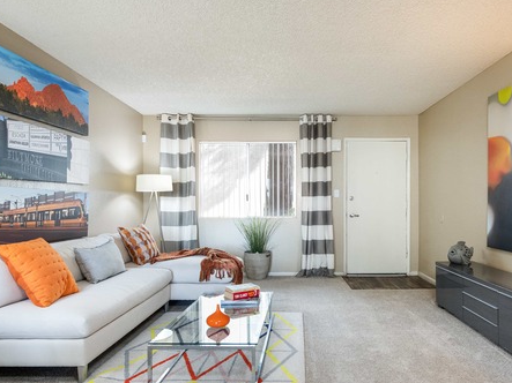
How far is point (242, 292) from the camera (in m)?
2.85
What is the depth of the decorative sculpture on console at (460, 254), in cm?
353.7
